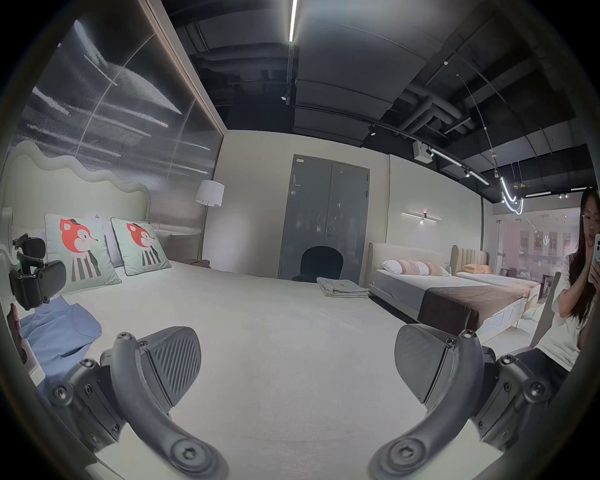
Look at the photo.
Prompt: Depth to the spot at pixel x=290, y=123, please. No need to be exact.
Response: 291 cm.

Prompt: how far the spot at pixel x=170, y=232 from the spot at pixel x=362, y=265
No need to be exact.
Response: 304 cm.

Prompt: How far back from the lens is the spot at pixel x=191, y=240? No need to be exact.
Response: 239 cm.

Prompt: depth from camera for the spot at pixel x=275, y=143
No need to be exact.
Response: 289 cm.

Prompt: which one closer to camera, the spot at pixel x=332, y=197 or the spot at pixel x=444, y=322?
Response: The spot at pixel x=444, y=322.

Prompt: Along the viewing direction, how far away is the spot at pixel x=362, y=265? No need to be exact.
Response: 305 cm.

Prompt: is the camera less than 300 cm away from the spot at pixel x=170, y=232
True or false?
Response: True.

